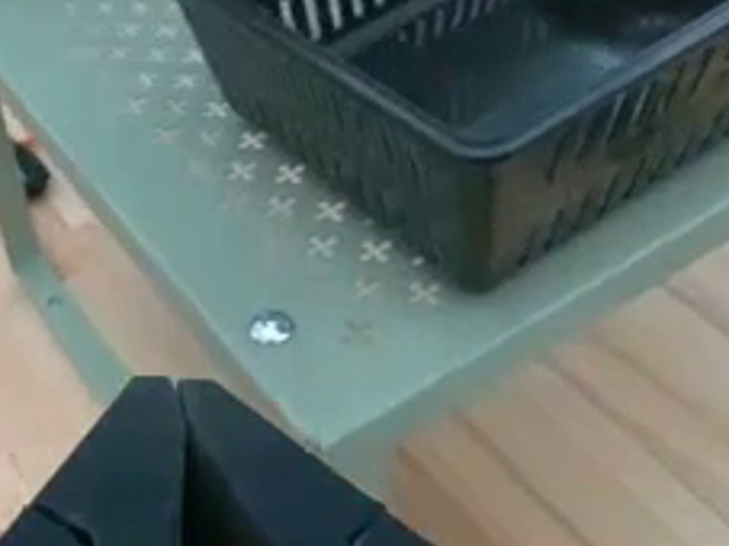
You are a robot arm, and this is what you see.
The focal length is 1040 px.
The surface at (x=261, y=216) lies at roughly 23.9 centimeters from the camera.
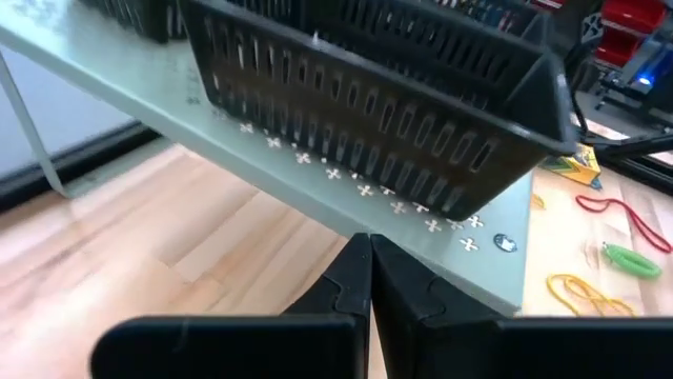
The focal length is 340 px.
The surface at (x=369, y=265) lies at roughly 8.2 centimeters from the camera.
